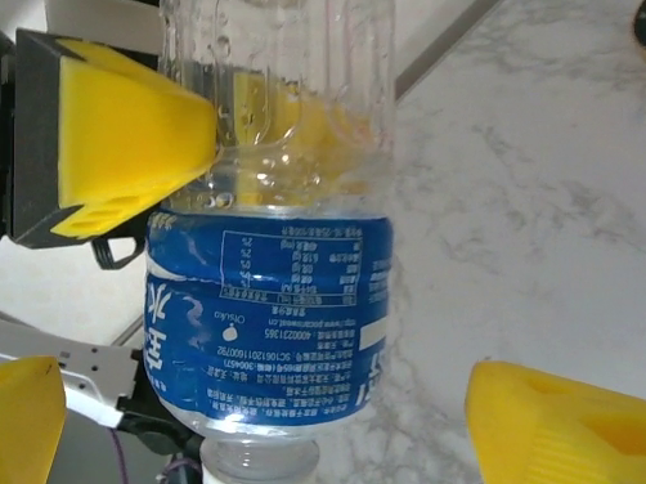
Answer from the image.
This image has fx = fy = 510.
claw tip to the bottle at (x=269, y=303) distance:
19 mm
